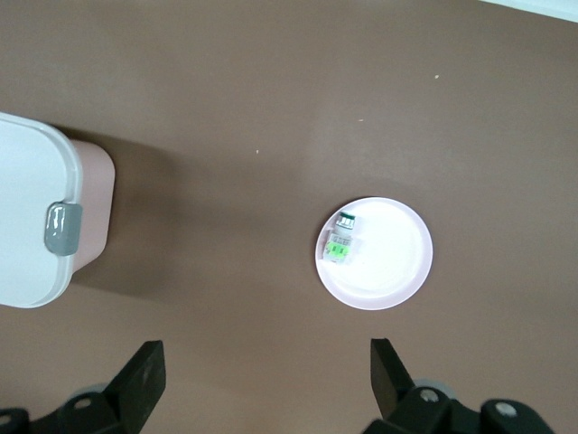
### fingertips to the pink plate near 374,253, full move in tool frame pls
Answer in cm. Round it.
right 15 cm / down 4 cm / forward 40 cm

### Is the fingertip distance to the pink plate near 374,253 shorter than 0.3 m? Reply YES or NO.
NO

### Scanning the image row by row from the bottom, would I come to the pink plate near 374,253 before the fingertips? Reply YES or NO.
NO

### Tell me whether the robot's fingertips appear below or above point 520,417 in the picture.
above

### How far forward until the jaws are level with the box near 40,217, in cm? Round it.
27 cm

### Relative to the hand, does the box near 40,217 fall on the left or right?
left

